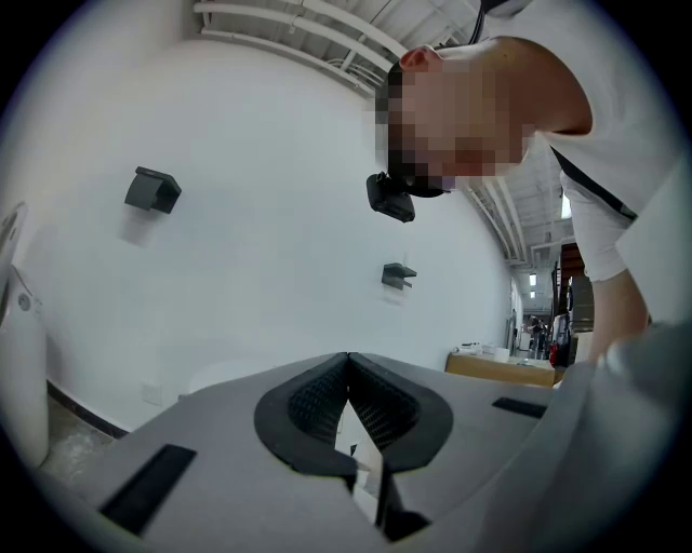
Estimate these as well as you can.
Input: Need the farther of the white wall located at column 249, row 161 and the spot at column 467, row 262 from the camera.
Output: the spot at column 467, row 262
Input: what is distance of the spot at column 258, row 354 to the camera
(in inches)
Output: approximately 22.4 inches
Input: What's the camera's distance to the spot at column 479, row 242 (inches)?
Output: approximately 75.5 inches
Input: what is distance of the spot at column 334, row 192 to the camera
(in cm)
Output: approximately 79.5 centimetres
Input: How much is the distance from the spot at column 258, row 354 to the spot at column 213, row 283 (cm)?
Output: approximately 32.8 centimetres
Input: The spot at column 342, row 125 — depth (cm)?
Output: approximately 87.1 centimetres
